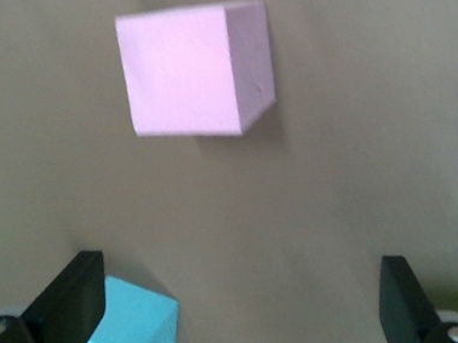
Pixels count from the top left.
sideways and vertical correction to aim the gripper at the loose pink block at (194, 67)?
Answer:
That's 0.03 m left and 0.07 m up.
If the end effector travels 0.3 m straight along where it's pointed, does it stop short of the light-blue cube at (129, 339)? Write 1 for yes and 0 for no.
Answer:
0
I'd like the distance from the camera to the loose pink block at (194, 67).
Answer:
Looks like 0.23 m.
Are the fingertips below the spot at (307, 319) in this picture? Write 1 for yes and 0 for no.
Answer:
0.
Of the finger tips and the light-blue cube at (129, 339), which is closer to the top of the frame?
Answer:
The finger tips are nearer the top of the frame than the light-blue cube at (129, 339).
